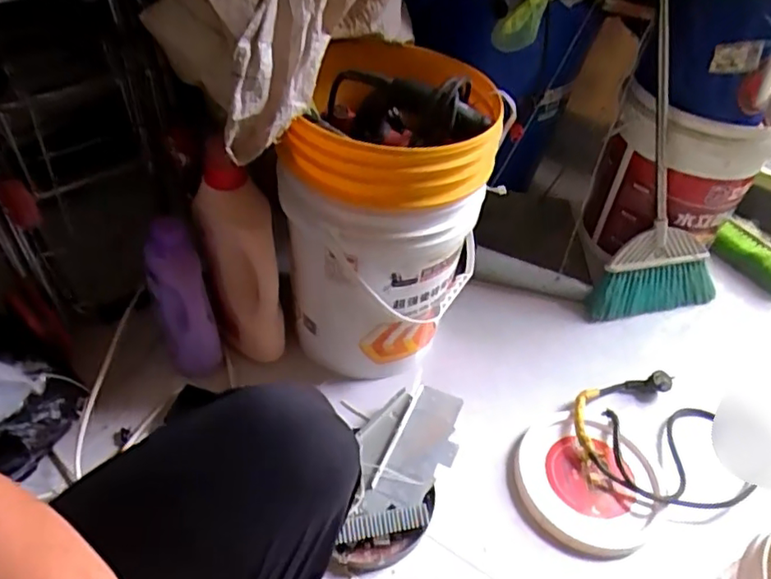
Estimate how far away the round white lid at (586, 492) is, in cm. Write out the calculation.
Edge pixels: (513, 453), (655, 524)
Real size ≈ 24.5 cm
Size in pixels = √((655 − 513)² + (524 − 453)²) = 159 px
Focal length ≈ 600 px
Depth = focal length × real size ÷ size in pixels = 600 × 24.5 ÷ 159 = 92.5 cm
